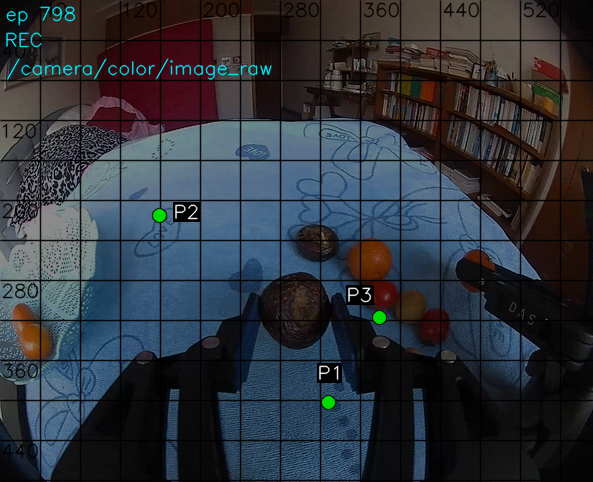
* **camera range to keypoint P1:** 0.121 metres.
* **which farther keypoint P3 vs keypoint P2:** Keypoint P2.
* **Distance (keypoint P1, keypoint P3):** 0.079 metres.
